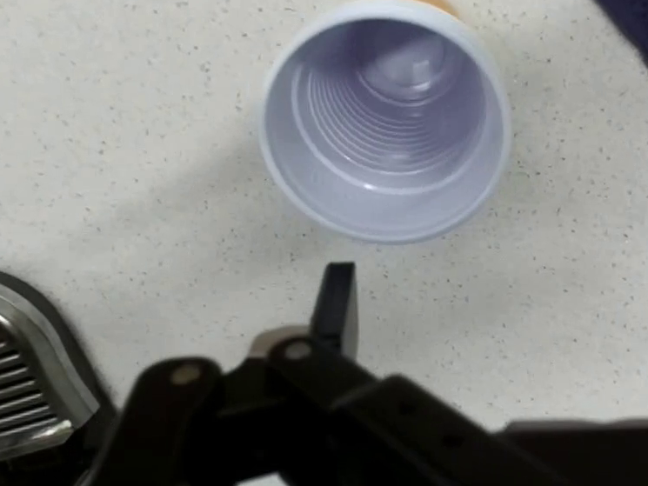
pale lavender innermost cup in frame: Yes
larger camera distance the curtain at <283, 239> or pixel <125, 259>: Not in this picture
